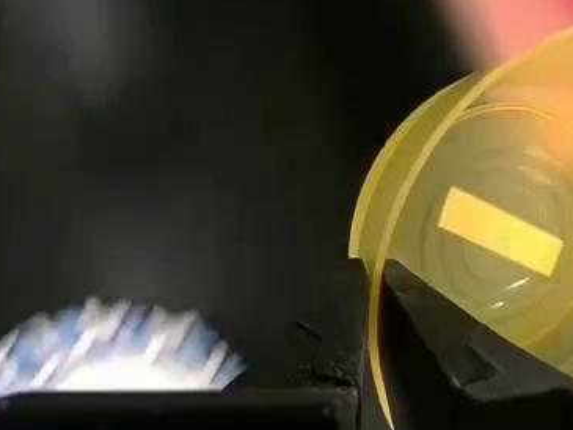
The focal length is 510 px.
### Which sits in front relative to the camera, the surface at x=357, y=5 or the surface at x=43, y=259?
the surface at x=43, y=259

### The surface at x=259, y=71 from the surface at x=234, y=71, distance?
0.7 in

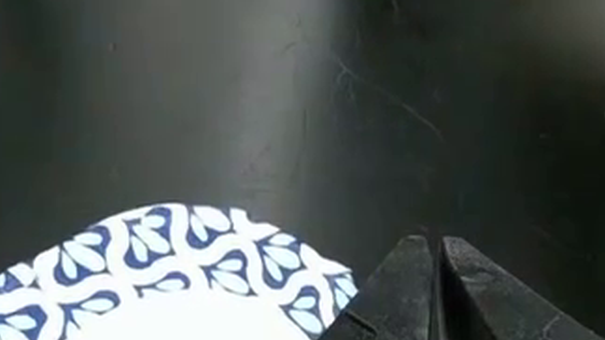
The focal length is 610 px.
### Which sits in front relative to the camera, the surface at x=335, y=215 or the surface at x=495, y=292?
the surface at x=495, y=292

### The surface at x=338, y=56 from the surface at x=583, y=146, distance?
6.8 in

